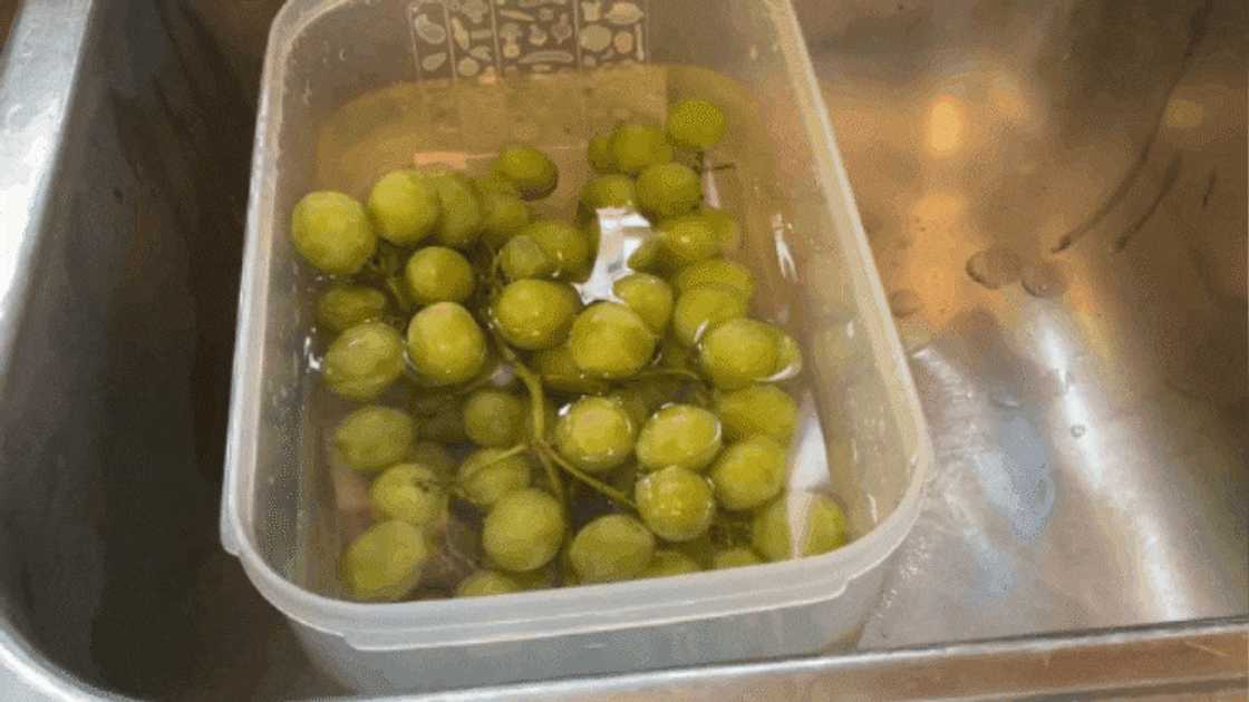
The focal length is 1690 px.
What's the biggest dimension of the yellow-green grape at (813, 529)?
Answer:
0.025 m.
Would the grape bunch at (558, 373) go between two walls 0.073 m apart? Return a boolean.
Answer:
False
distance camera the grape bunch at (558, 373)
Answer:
0.466 m.
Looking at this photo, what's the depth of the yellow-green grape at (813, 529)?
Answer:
0.432 m.
